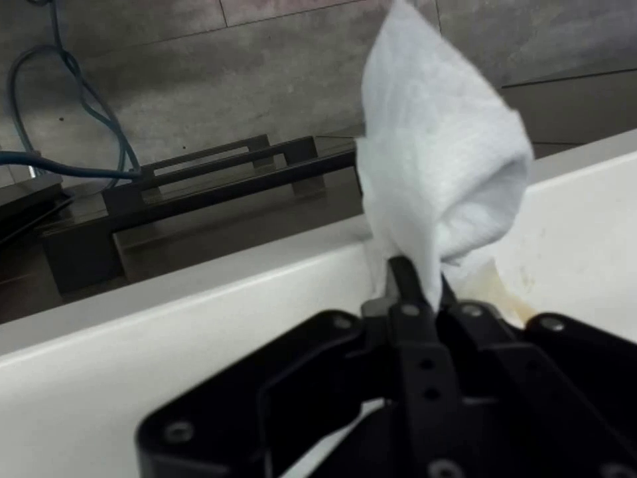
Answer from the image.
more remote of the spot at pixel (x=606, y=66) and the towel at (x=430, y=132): spot at pixel (x=606, y=66)
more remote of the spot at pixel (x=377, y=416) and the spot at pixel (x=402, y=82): spot at pixel (x=402, y=82)
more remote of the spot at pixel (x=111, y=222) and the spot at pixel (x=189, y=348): spot at pixel (x=111, y=222)
